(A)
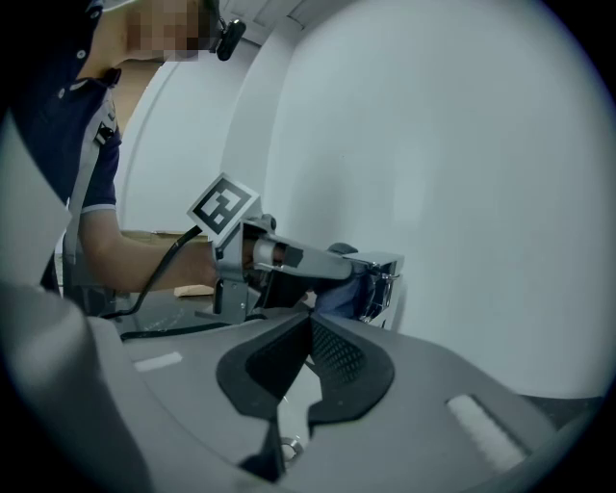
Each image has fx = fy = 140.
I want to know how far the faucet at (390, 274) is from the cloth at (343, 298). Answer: Straight line: 6.7cm.
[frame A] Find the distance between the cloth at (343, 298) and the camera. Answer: 15.0cm, roughly.
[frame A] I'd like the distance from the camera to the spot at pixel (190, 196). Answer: It's roughly 61.7cm from the lens.
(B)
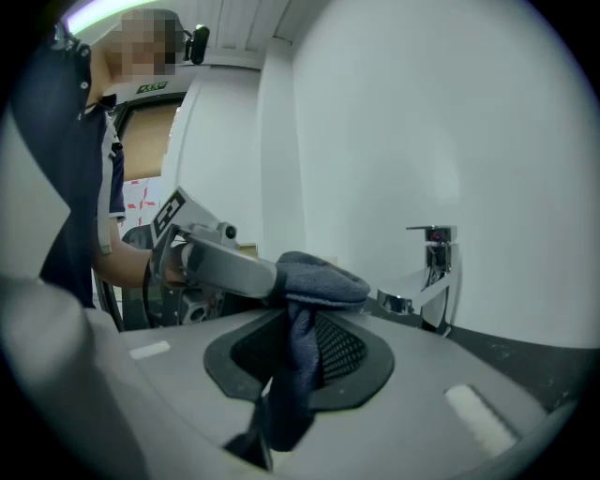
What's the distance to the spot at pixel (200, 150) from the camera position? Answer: Its depth is about 71.8cm.
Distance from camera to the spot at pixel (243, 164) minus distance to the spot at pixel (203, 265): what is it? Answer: Approximately 72.4cm.
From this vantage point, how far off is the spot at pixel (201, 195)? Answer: 73.3cm, roughly.
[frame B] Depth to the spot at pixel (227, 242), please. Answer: Depth: 16.8cm.
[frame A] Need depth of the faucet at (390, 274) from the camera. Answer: It's roughly 16.3cm from the lens.
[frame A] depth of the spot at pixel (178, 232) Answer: Looks like 59.2cm.
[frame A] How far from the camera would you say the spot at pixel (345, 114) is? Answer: About 29.4cm from the camera.
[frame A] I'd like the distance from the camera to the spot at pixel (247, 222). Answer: Roughly 12.7cm from the viewpoint.
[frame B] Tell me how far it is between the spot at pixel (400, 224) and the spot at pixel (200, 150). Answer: About 112.2cm, straight-line.
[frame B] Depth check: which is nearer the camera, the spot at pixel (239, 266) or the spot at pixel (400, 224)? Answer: The spot at pixel (239, 266) sits closer.
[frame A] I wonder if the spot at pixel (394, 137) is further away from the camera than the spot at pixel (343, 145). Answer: no
